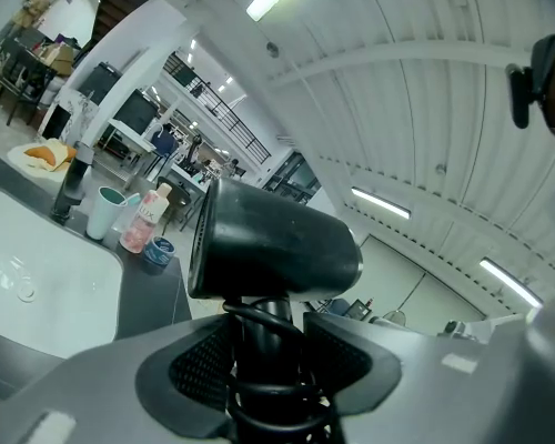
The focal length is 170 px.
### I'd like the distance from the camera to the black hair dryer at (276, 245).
97 mm

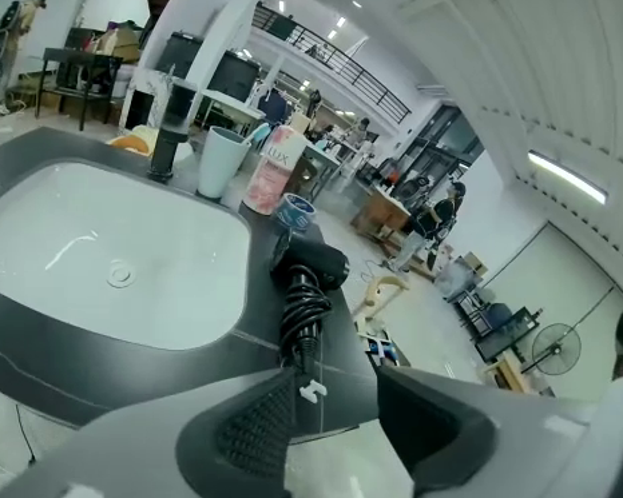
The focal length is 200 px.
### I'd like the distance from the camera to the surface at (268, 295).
281 mm

